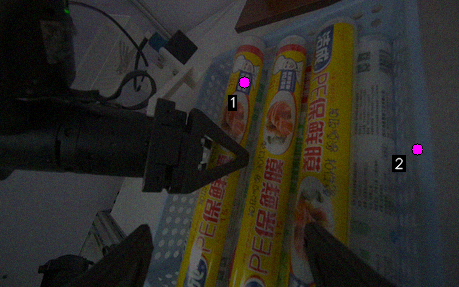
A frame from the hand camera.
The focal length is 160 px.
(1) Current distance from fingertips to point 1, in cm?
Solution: 16.5 centimetres
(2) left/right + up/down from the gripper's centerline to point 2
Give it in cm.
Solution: 11.7 centimetres to the right, 3.9 centimetres up
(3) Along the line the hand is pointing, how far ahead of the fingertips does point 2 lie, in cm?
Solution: 2.5 centimetres
